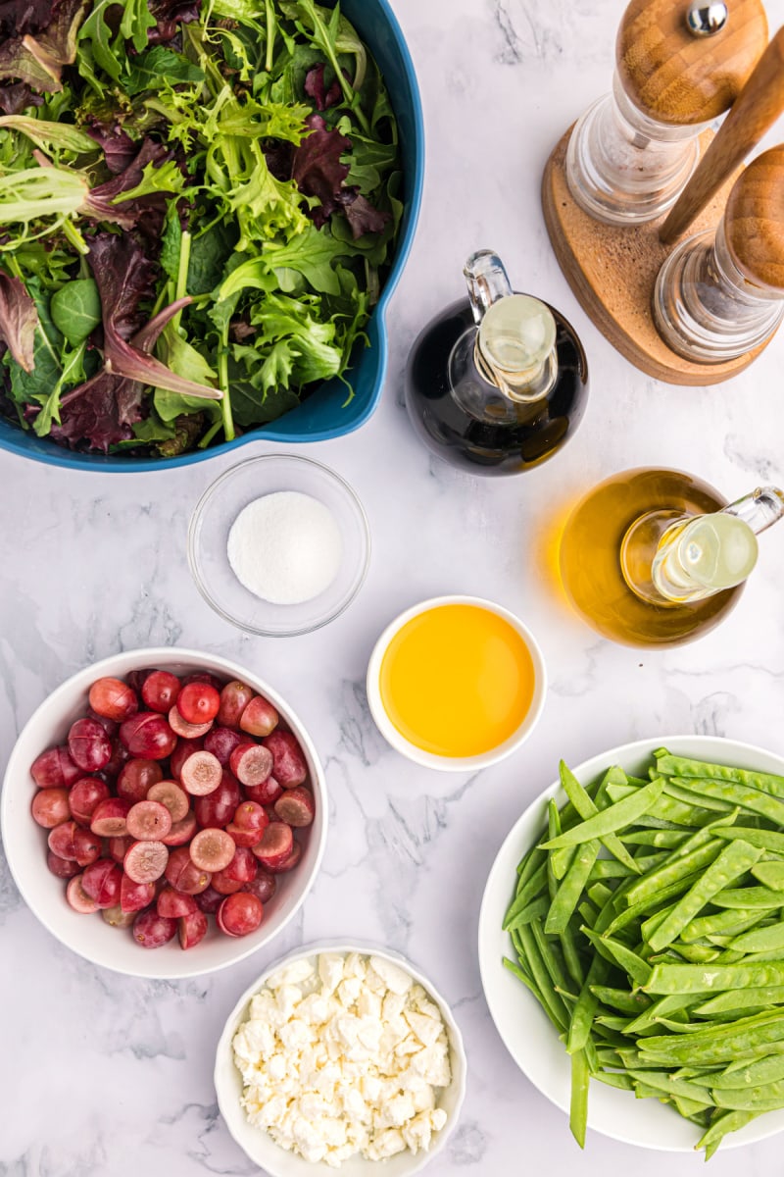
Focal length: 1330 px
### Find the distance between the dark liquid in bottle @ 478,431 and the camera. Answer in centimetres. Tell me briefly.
The z-distance from the camera to the dark liquid in bottle @ 478,431 is 53.8cm.

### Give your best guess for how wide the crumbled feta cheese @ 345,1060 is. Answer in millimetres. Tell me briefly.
The crumbled feta cheese @ 345,1060 is approximately 95mm in width.

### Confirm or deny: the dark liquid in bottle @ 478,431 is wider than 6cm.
Yes.

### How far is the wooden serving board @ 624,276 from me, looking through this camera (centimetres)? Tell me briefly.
The wooden serving board @ 624,276 lies at roughly 59.6cm from the camera.

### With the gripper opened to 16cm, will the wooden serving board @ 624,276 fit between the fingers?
Yes.

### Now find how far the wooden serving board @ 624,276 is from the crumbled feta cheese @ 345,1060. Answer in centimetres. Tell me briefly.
The distance separating the crumbled feta cheese @ 345,1060 and the wooden serving board @ 624,276 is roughly 37.2cm.

